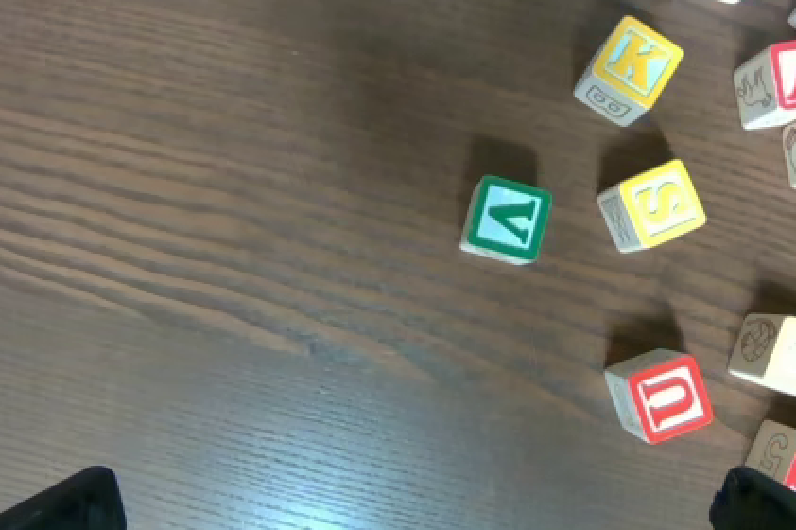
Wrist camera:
(1) Would swinging the camera right bring the yellow block @ (638, 61) closer to the middle of the image?
Solution: Yes
(2) Suppose the image is rotated 180 degrees. Which of the yellow block @ (638, 61) or the green-edged wooden cube @ (511, 207) would end up nearer the bottom edge?
Solution: The yellow block
(3) Suppose the green-edged wooden cube @ (511, 207) and the yellow block @ (638, 61) swapped spots. In the image, which side of the green-edged wooden cube @ (511, 207) would the yellow block @ (638, 61) then be on: left or right?
Solution: Left
(4) If a printer prints this photo starting from its bottom edge, which of the yellow block @ (638, 61) or the green-edged wooden cube @ (511, 207) gets printed first?
Solution: The green-edged wooden cube
